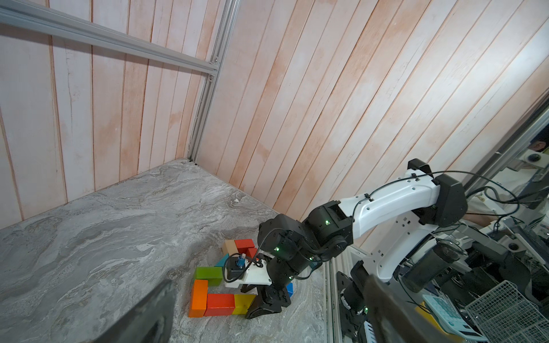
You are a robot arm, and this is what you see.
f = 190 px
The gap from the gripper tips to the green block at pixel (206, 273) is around 16.1 inches.
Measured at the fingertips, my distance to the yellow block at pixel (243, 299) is 15.7 inches.
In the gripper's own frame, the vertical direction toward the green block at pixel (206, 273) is down.
